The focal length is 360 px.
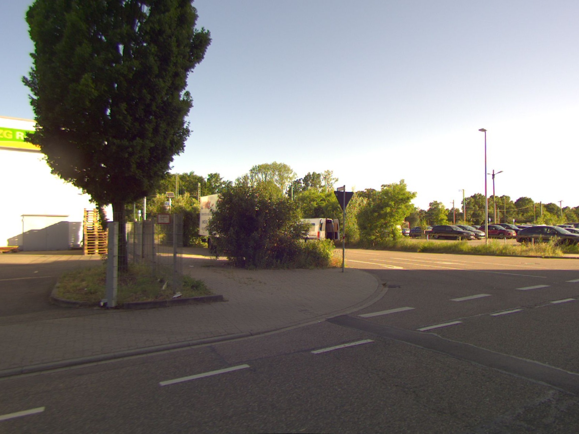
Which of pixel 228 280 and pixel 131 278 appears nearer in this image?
pixel 131 278

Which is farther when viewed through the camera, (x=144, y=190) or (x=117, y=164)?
(x=144, y=190)

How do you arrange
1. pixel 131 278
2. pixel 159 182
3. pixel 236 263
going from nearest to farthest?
pixel 131 278
pixel 159 182
pixel 236 263

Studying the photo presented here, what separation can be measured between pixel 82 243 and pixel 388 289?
1756 centimetres

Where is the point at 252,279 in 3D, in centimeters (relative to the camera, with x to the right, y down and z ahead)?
(-108, 176, 1050)

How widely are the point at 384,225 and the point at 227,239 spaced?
21907mm

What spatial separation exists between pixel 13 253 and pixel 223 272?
12.6 m

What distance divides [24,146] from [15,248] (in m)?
6.96

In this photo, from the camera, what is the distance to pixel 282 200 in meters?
15.4

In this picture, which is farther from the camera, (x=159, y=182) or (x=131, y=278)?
(x=159, y=182)

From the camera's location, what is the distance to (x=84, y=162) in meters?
9.30

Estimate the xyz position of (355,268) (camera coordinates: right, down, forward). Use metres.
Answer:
(2.57, 1.93, 13.73)

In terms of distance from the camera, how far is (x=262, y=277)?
10563 millimetres

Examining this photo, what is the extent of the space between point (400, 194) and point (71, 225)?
25.5 metres

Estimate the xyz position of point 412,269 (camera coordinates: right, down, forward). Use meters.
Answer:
(4.83, 1.99, 13.94)

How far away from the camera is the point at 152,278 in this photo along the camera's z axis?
914 cm

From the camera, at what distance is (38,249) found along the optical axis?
19887mm

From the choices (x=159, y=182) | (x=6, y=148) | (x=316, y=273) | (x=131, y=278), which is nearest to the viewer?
(x=131, y=278)

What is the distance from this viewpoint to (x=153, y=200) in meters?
27.1

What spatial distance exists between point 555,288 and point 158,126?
36.9ft

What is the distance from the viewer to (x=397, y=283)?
10.8 metres

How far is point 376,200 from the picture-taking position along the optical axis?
3157cm

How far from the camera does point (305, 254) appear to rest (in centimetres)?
1469
